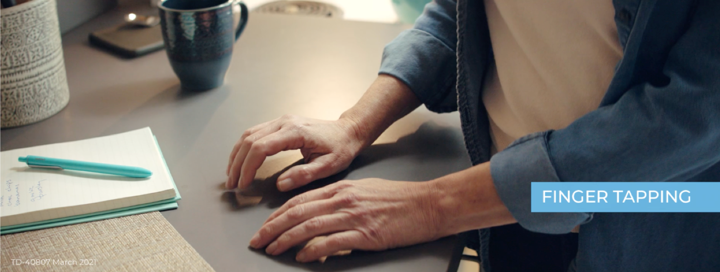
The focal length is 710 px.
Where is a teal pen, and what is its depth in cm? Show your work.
Pixel: (85, 166)
Endpoints: (17, 159), (151, 173)
Size in pixels = √((151 - 17)² + (173 - 159)²) = 135 px
True size ≈ 13.5 cm
Depth = focal length × true size / size in pixels = 710 × 13.5 / 135 = 71.0 cm
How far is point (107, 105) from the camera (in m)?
0.906
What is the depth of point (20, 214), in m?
0.658
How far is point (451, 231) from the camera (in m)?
0.667
